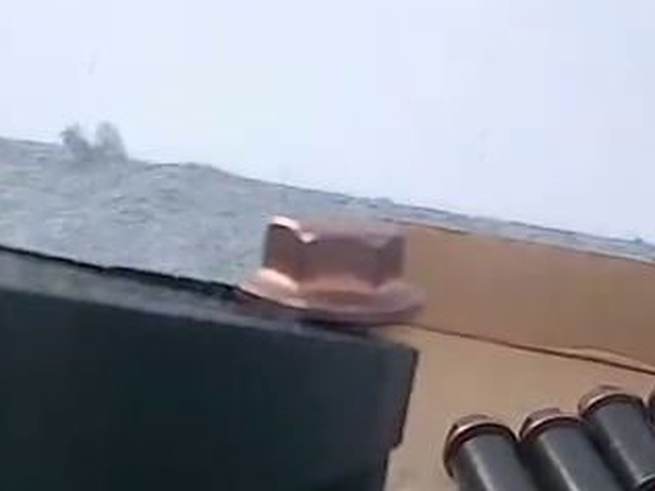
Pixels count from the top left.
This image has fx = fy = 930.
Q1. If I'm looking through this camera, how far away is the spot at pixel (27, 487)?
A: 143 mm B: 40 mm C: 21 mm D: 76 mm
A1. D: 76 mm

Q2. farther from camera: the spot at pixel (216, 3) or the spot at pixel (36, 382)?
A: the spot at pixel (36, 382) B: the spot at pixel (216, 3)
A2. B: the spot at pixel (216, 3)

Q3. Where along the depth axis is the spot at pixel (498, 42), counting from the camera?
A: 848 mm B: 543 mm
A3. B: 543 mm

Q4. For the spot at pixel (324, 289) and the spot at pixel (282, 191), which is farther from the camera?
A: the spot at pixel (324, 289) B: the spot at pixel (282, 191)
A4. B: the spot at pixel (282, 191)

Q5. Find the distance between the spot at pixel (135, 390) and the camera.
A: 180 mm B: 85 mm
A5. B: 85 mm

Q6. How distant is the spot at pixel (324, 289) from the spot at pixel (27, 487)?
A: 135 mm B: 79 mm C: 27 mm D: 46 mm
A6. D: 46 mm

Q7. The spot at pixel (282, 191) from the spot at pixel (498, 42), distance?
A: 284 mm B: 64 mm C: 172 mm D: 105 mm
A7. C: 172 mm

